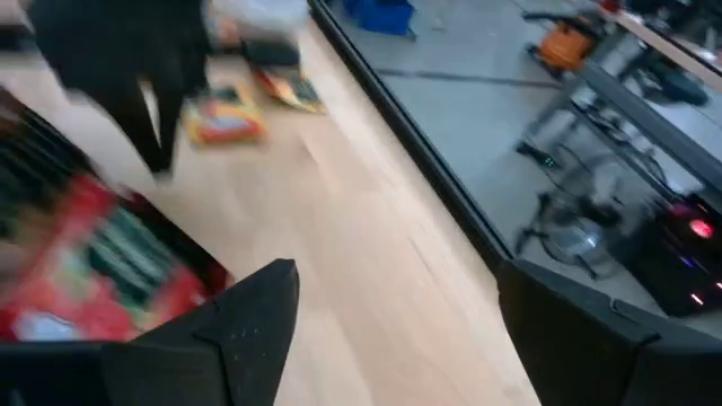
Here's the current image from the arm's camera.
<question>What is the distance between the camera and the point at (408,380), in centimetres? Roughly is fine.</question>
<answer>24 centimetres</answer>
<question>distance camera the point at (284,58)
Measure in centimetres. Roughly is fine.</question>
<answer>22 centimetres</answer>
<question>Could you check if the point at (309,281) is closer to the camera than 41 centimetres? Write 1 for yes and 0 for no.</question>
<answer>1</answer>
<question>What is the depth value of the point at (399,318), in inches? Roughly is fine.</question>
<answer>10 inches</answer>
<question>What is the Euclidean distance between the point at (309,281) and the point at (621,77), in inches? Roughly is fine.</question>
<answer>114 inches</answer>
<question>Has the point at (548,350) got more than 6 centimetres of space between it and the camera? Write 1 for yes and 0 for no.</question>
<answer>1</answer>
